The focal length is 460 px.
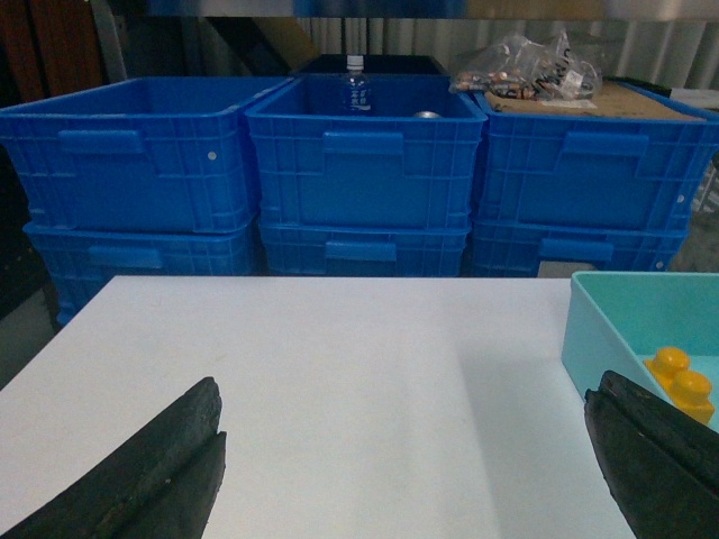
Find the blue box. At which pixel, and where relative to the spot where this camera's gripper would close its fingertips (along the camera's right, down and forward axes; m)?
(595, 326), offset (0.188, 0.017, 0.294)

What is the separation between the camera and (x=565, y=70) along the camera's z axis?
30.79 inches

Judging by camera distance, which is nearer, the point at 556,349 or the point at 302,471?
the point at 302,471

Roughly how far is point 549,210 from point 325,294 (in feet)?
1.158

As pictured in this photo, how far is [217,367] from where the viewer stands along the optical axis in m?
0.477

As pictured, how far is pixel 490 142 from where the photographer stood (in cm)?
62.9

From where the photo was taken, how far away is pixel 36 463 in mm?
374

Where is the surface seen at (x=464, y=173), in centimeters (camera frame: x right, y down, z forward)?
(12.8, -14.6, 61.8)

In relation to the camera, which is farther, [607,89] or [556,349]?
[607,89]

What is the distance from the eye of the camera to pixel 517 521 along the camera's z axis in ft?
1.077

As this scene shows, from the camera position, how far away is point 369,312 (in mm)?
563

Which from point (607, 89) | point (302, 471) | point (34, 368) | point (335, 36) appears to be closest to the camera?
point (302, 471)

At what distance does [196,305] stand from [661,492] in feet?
1.847

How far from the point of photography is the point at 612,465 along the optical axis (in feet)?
0.305

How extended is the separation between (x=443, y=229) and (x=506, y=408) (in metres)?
0.302

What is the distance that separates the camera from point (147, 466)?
0.247 ft

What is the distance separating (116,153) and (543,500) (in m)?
0.594

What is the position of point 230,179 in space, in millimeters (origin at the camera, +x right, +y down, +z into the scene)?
(-184, -134, 598)
